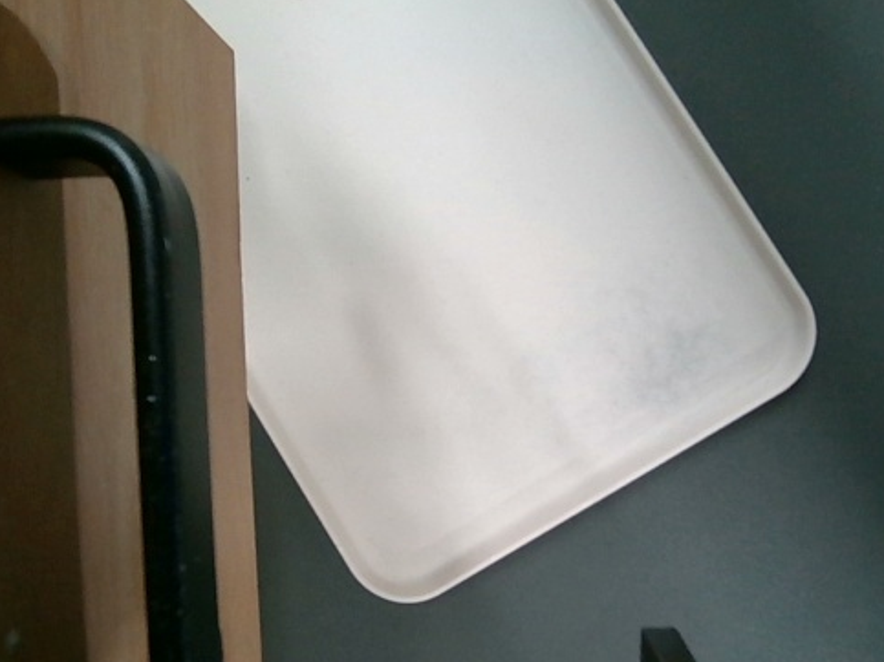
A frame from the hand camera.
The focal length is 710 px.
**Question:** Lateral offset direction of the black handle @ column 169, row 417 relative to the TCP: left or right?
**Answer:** left

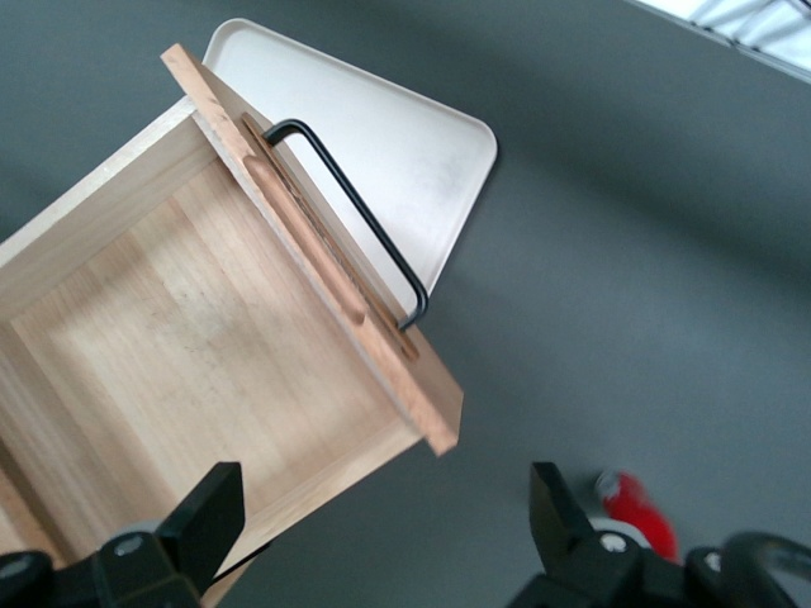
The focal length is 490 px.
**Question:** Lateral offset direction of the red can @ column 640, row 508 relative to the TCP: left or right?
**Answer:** right

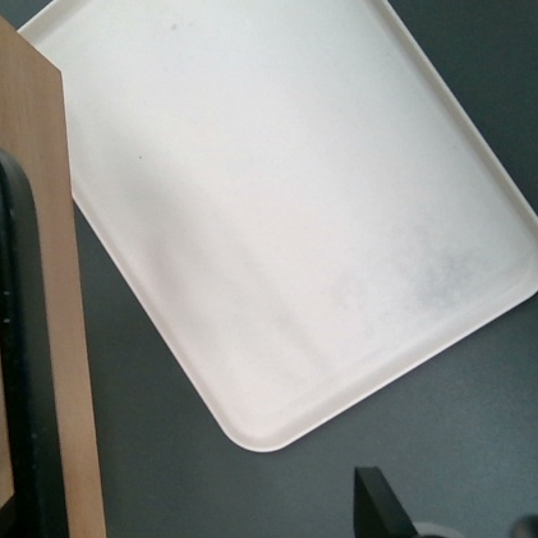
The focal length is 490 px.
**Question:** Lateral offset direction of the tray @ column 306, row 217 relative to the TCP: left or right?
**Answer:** right

